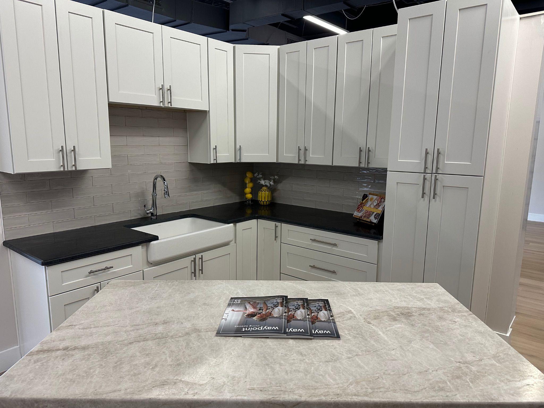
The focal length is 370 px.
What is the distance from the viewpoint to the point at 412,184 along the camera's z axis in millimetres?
2699

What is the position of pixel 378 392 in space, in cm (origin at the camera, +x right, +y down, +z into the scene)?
(29, 51, 100)

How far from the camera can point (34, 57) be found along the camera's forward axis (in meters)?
2.26

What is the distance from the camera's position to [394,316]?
1.43 meters

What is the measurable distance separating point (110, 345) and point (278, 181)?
310 centimetres

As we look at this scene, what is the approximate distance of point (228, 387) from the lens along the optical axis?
1.01m

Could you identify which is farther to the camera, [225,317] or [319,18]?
[319,18]

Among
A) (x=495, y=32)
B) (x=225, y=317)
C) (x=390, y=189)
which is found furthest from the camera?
(x=390, y=189)

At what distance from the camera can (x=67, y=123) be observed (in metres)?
2.44

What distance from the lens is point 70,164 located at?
8.14ft

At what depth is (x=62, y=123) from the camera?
2.41 meters

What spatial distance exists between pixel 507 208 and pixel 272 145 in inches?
81.1

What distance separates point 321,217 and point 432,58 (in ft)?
5.28

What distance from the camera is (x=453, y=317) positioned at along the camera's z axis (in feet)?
4.72

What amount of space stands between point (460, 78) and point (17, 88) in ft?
9.07

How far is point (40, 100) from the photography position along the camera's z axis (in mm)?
2309

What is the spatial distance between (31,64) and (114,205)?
1213 mm

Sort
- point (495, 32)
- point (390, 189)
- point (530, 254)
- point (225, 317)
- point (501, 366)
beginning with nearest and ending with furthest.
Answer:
1. point (501, 366)
2. point (225, 317)
3. point (495, 32)
4. point (390, 189)
5. point (530, 254)

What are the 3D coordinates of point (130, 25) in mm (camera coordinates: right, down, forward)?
(-1028, -1295, 2689)

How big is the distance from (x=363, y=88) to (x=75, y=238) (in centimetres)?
251

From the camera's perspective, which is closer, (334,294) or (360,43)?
(334,294)

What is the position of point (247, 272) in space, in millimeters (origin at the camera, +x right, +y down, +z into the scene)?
(-231, 644, 3496)

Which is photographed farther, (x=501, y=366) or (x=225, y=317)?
(x=225, y=317)
